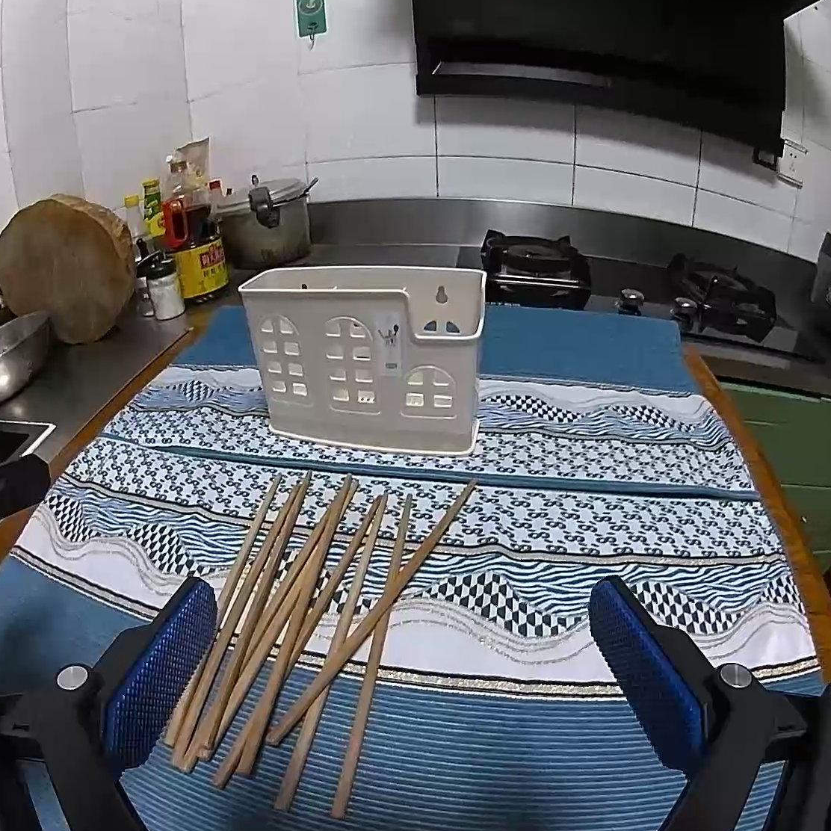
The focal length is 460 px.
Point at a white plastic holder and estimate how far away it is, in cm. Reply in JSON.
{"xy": [368, 356], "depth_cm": 34.7}
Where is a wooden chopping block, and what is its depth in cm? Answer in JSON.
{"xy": [65, 252], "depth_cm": 61.0}
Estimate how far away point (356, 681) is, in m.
0.24
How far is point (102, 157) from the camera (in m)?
0.67
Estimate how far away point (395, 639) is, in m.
0.26
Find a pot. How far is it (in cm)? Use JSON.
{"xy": [264, 221], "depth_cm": 82.3}
